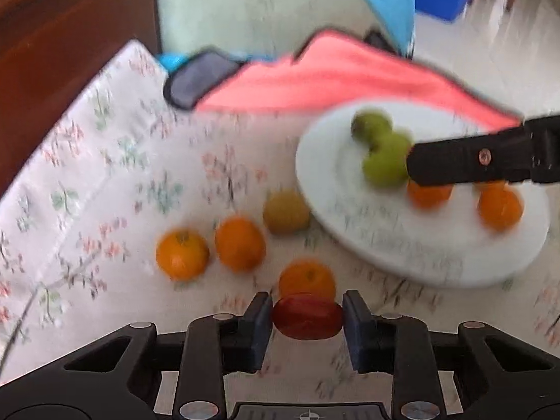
Prompt: is the red tomato at column 308, row 316 farther from the camera than the brown fruit at column 286, row 213 or closer? one word please
Response: Closer

Prompt: Hey, can you tell me if the brown fruit at column 286, row 213 is narrower than 5cm?
Response: Yes

Prompt: The plate at column 351, row 209 stays put while the red tomato at column 308, row 316 is moved to it. Is that move closer to the camera or farther from the camera?
Response: Farther

Prompt: Down or up in the picture: which way must the red tomato at column 308, row 316 go to end up at the brown fruit at column 286, row 213?
Response: Up

Prompt: Which way, up or down in the image, would the red tomato at column 308, row 316 have to slide to end up at the plate at column 351, row 209?
Response: Up

